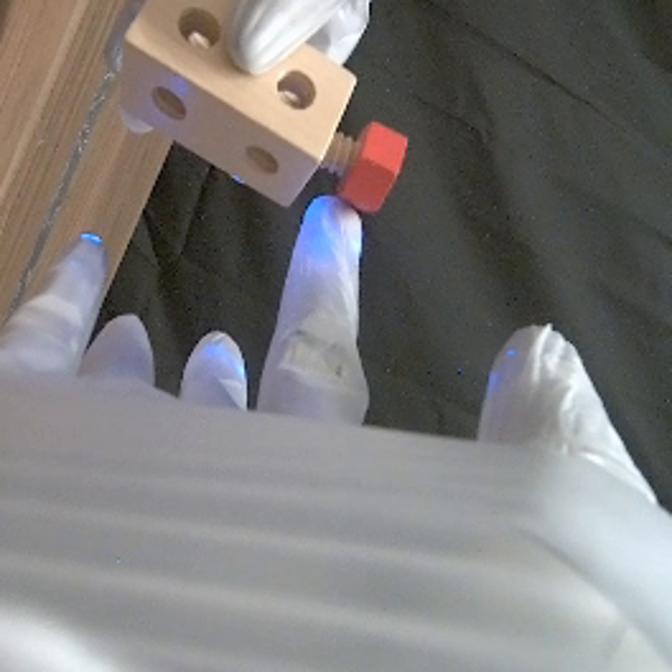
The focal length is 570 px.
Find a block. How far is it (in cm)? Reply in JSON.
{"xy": [253, 120], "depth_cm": 15.4}
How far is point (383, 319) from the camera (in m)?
0.703
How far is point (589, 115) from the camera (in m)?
0.683
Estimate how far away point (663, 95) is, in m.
0.682
